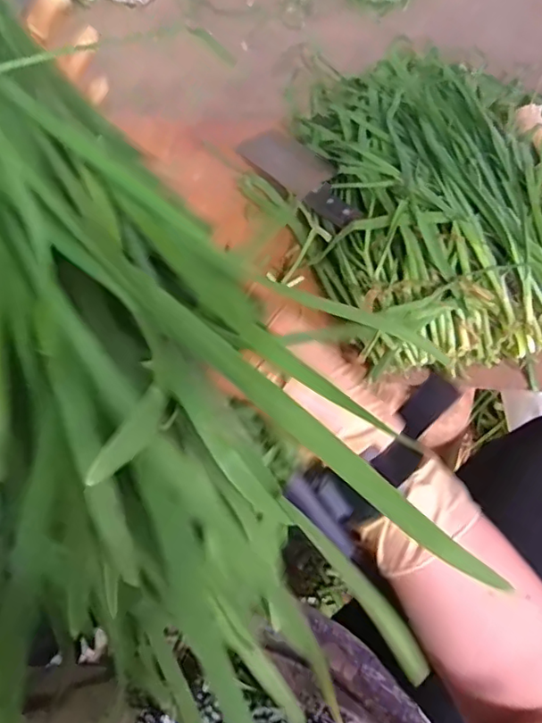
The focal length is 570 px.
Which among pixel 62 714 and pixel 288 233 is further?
pixel 288 233

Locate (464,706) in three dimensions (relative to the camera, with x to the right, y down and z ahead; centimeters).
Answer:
(10.8, 19.1, 31.0)

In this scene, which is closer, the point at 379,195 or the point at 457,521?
the point at 457,521

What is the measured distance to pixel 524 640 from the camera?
29.8cm

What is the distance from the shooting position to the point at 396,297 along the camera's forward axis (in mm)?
536

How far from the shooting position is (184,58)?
1.677 m

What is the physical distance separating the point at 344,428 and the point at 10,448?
0.541 feet

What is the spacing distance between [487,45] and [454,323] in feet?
4.698

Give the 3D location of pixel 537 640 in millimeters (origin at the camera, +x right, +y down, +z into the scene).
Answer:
(144, 150, 298)

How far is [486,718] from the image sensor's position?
30.1 centimetres

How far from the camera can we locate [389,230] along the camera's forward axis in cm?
56.4

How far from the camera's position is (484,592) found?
305 mm

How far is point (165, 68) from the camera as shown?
65.67 inches

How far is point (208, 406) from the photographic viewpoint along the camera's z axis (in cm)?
23.3

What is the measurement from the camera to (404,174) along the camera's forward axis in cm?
58.9

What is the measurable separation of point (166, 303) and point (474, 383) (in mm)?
445

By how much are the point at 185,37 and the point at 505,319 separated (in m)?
1.569

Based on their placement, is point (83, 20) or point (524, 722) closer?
point (524, 722)

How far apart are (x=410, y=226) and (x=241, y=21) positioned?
142.8 cm

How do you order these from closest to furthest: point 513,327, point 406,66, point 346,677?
point 346,677
point 513,327
point 406,66

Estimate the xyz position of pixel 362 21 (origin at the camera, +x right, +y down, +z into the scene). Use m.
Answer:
(0.270, -0.985, 1.644)

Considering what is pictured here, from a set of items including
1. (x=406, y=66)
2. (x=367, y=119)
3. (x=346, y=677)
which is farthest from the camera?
(x=406, y=66)

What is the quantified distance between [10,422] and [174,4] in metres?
1.939
